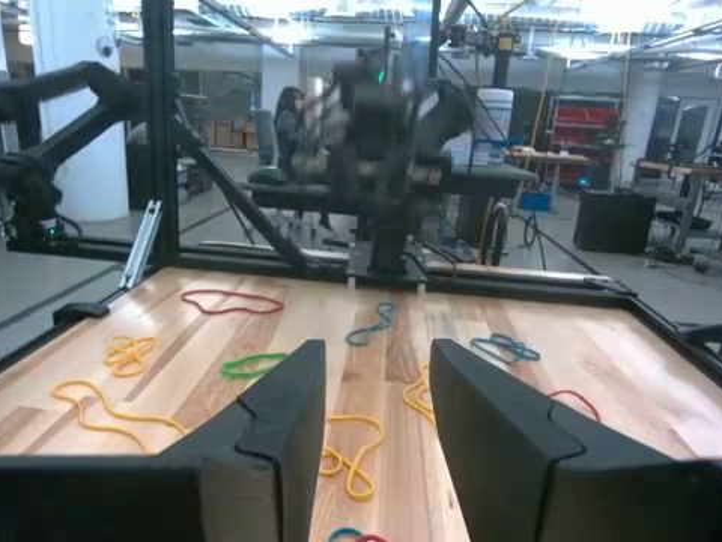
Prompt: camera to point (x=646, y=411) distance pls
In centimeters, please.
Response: 47.9 cm.

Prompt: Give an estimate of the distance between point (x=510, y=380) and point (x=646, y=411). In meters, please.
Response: 0.479 m

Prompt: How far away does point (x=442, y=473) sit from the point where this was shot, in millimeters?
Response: Looks like 370 mm.

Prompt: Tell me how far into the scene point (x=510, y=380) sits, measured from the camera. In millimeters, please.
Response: The camera is 85 mm from point (x=510, y=380).

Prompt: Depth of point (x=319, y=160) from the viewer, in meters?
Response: About 0.558 m.

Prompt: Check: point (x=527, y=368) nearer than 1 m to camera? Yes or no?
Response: yes

